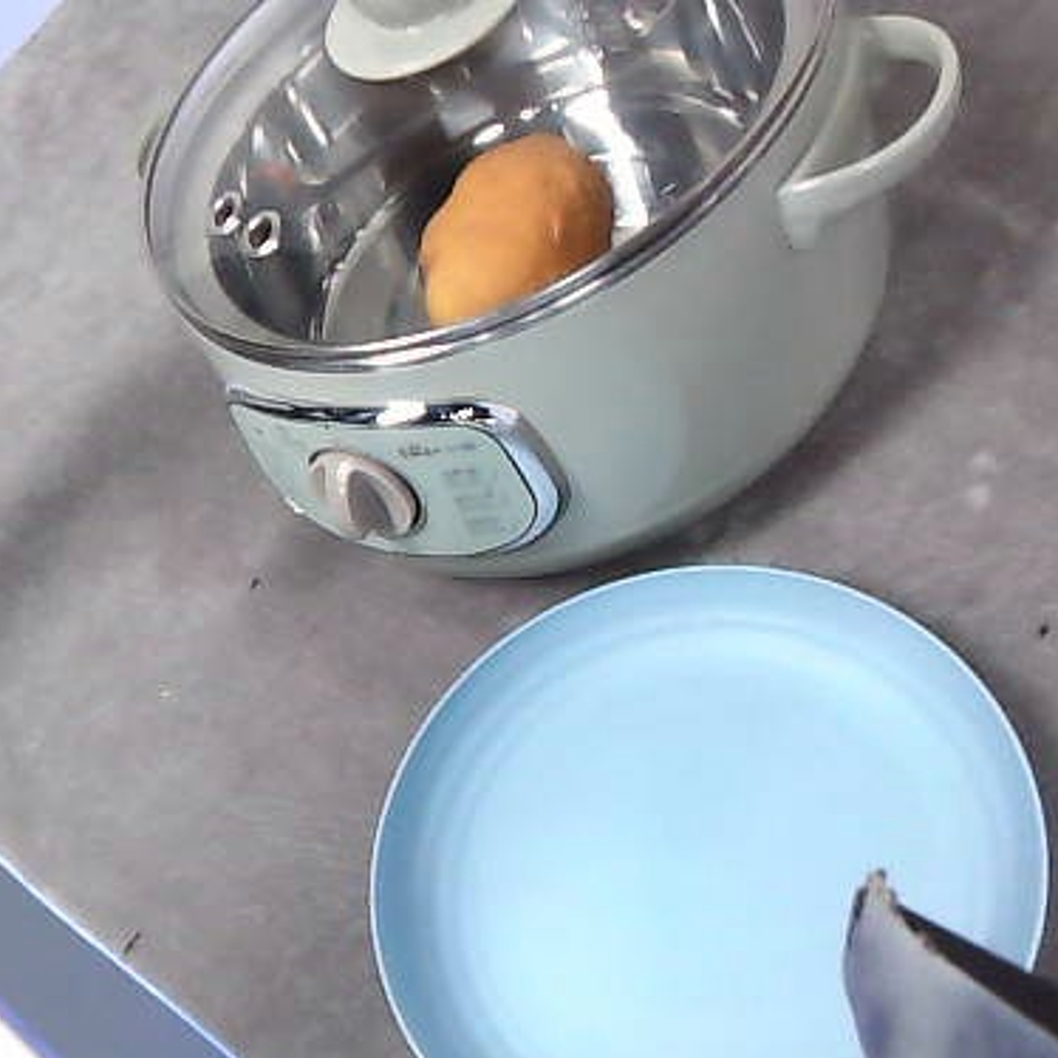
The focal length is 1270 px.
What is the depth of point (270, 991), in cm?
44.2
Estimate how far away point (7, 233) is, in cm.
76.4
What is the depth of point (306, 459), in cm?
42.3
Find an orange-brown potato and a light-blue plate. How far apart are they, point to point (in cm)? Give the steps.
Orange-brown potato: pixel (527, 213), depth ≈ 42.9 cm
Light-blue plate: pixel (646, 804), depth ≈ 41.7 cm
Offset across the image ≈ 20.1 cm
Depth offset = 42.9 − 41.7 = 1.2 cm
Straight-line distance = √(offset across the image² + depth offset²) = √(20.1² + 1.2²) = 20.1 cm
